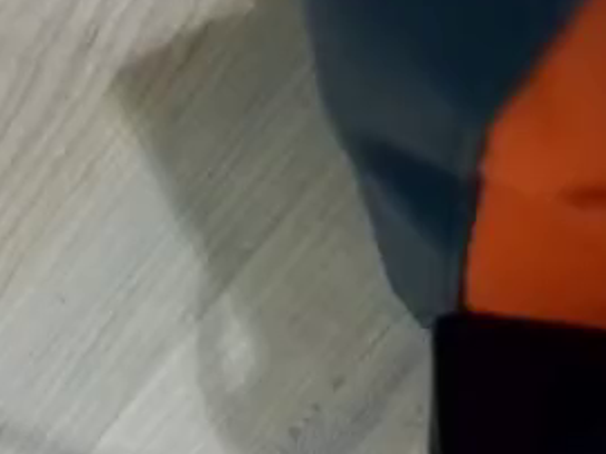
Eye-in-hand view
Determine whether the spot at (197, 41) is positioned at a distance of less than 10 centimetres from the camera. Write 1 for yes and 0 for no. 0
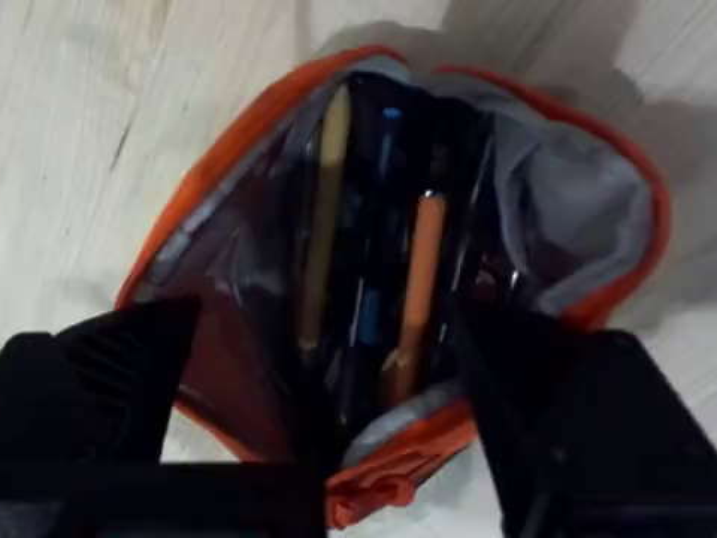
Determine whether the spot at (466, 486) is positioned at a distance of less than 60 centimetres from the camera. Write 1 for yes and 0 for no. 1
